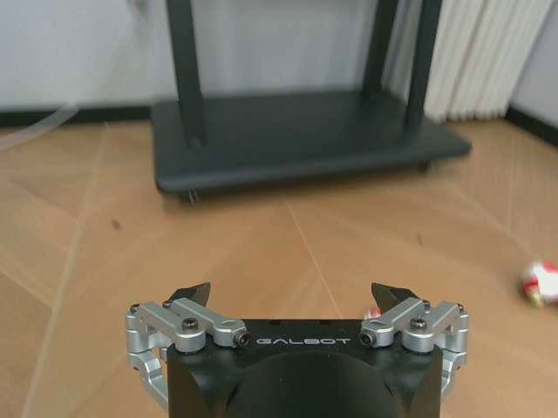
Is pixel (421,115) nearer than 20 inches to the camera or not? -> no
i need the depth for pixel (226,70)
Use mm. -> Close to 938 millimetres.
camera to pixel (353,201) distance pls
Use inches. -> Somewhere near 28.4 inches.
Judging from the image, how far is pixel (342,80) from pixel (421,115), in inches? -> Straight line: 12.6 inches.
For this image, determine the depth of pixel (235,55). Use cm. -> It's 92.1 centimetres away.
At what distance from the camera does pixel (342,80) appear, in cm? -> Close to 104.1 centimetres.
